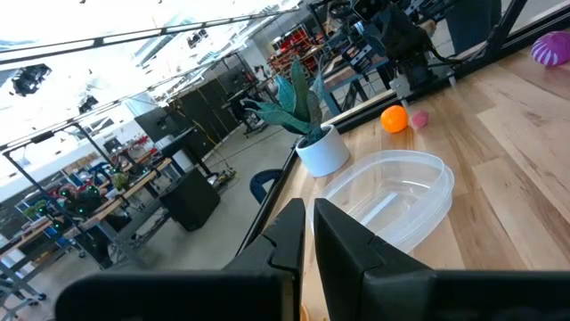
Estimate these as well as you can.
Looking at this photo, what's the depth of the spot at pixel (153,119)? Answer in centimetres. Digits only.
430.1
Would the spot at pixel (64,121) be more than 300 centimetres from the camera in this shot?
yes
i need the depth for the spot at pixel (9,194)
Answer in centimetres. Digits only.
325.5
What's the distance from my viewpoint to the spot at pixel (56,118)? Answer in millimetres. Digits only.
3896
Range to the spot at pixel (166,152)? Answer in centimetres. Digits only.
385.6
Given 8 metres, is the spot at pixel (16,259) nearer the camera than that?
yes
